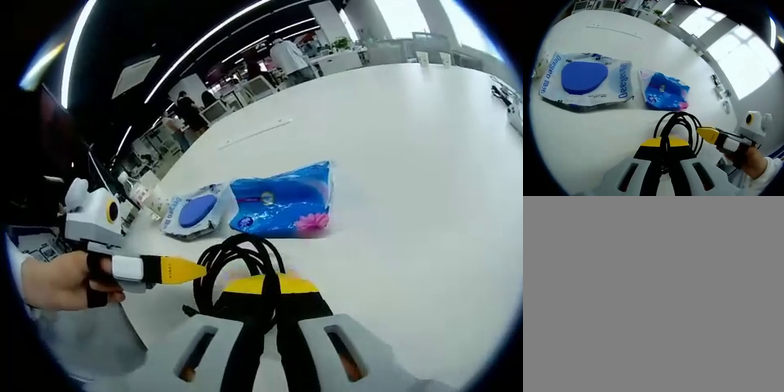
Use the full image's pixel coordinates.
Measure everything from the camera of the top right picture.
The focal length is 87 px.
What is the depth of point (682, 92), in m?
0.237
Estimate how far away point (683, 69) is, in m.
0.384
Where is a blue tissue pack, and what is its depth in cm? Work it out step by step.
Location: (664, 91)
Edges: (662, 110), (664, 75)
Size in the image = sqrt((664 - 662)^2 + (110 - 75)^2) = 35 px
Actual size: about 7.6 cm
Depth = focal length * actual size / size in the image = 87 * 7.6 / 35 = 18.9 cm
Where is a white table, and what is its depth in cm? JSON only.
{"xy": [596, 130], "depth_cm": 9.6}
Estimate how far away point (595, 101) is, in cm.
10.3
